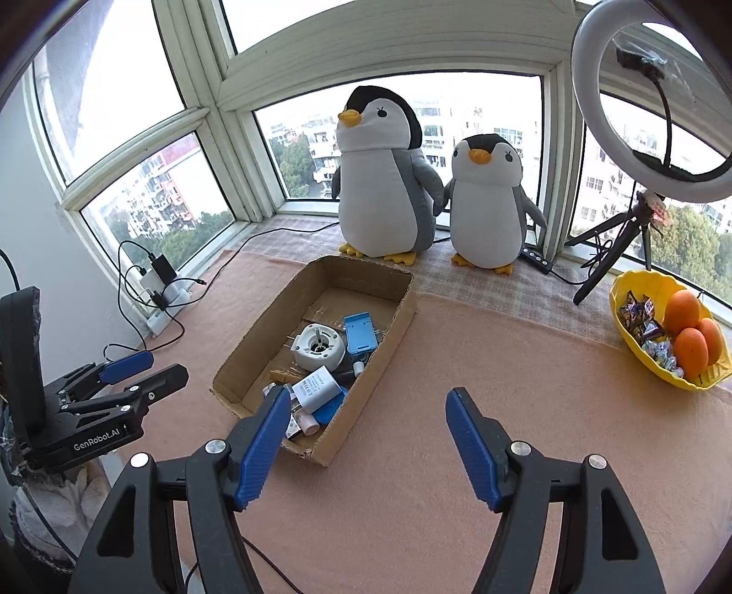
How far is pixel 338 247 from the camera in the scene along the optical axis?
553 mm

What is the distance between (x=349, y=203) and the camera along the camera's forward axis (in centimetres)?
44.8

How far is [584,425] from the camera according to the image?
23.6 cm

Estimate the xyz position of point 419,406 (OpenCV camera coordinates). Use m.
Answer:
(0.060, 0.102, 0.307)

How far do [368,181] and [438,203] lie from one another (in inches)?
4.50

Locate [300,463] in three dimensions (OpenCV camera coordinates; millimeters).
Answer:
(-76, 167, 287)

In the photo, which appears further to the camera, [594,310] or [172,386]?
[594,310]

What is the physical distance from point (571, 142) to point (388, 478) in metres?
0.479

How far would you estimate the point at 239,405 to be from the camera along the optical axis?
0.330 metres

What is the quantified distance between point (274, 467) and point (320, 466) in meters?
0.058

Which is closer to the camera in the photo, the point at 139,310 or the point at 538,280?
the point at 538,280

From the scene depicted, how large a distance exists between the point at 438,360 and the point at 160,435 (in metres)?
0.443

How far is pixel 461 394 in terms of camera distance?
101mm

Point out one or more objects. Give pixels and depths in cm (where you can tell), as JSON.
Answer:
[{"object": "shallow cardboard box", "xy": [255, 347], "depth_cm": 36.3}, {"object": "white charger", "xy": [315, 386], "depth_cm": 29.9}, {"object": "blue plastic holder", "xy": [361, 336], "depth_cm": 35.6}, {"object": "tripod", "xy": [630, 233]}, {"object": "yellow bowl", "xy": [659, 370]}]

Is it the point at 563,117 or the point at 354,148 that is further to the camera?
the point at 354,148

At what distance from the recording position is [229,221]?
0.701 m

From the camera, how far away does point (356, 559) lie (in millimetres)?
204

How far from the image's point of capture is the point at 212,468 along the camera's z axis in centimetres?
6.2
